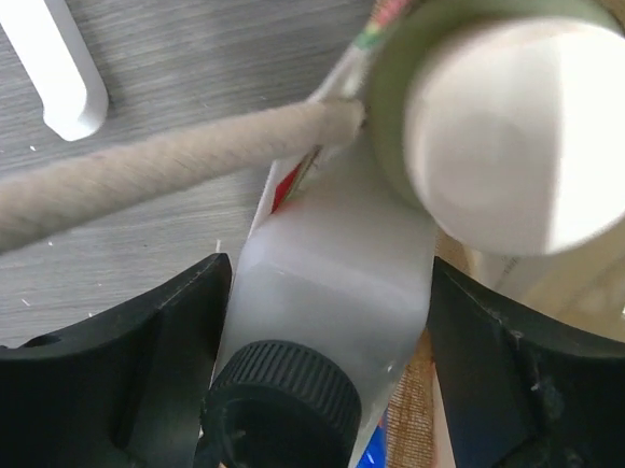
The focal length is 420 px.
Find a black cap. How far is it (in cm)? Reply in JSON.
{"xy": [282, 408], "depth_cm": 9.1}
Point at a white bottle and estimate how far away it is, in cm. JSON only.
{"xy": [334, 269], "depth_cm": 10.2}
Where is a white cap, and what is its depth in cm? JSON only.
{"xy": [536, 137], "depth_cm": 7.8}
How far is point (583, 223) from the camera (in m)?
0.085
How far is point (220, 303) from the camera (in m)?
0.137
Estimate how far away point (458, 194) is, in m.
0.087
